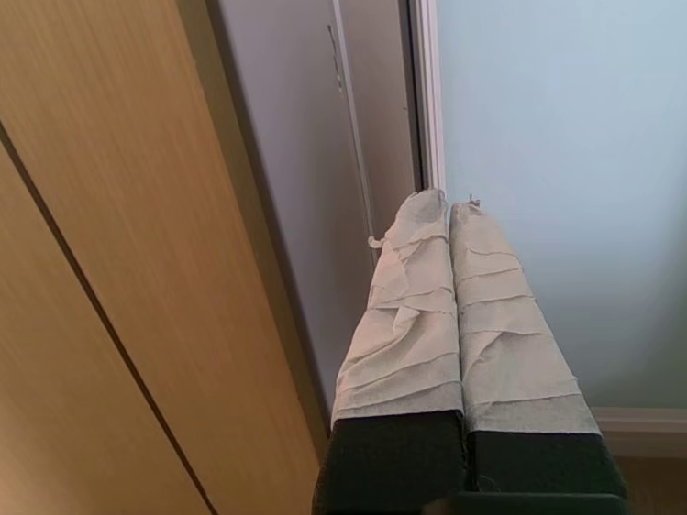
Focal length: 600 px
Need depth of the spot at pixel x=646, y=126 from the camera. Report lengths in millimeters. A rough figure will do. Tell me briefly. -> About 494 millimeters.
Which of the spot at pixel x=507, y=174 and the spot at pixel x=175, y=105 is at the front, depth-wise? Tell me briefly. -> Going with the spot at pixel x=175, y=105.
Tell me if the spot at pixel x=18, y=83 is farther away than the spot at pixel x=225, y=495. Reply YES or NO. -> NO.
